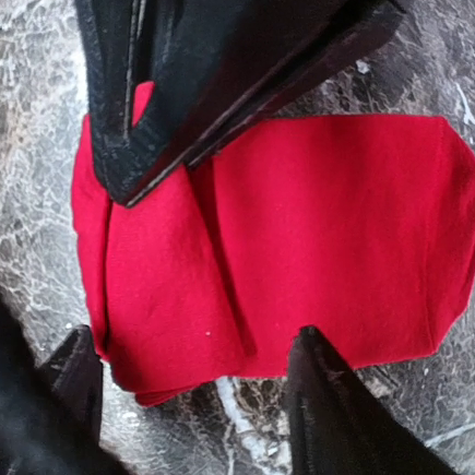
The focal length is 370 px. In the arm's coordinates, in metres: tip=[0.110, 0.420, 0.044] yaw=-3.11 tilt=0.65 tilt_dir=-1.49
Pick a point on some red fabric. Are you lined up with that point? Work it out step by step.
Red fabric: at (337, 225)
Going straight down, the gripper lands at: (198, 336)
Gap right in the picture: about 0.041 m
Gap up in the picture: about 0.028 m
Picture right, in the arm's axes = (cos(yaw), sin(yaw)) = (cos(-3.11), sin(-3.11)) = (-1.000, -0.032)
Picture up, in the arm's axes = (-sin(yaw), cos(yaw)) = (0.032, -1.000)
Move = gap right * picture right + gap up * picture up = 0.041 * (-1.000, -0.032) + 0.028 * (0.032, -1.000) = (-0.040, -0.029) m
Goal = tip + move = (0.110, 0.420) + (-0.040, -0.029) = (0.070, 0.391) m
Length of the move = sqrt((-0.040)^2 + (-0.029)^2) = 0.049 m
Lined up (within 0.02 m)? 0.049 >= 0.02, so no
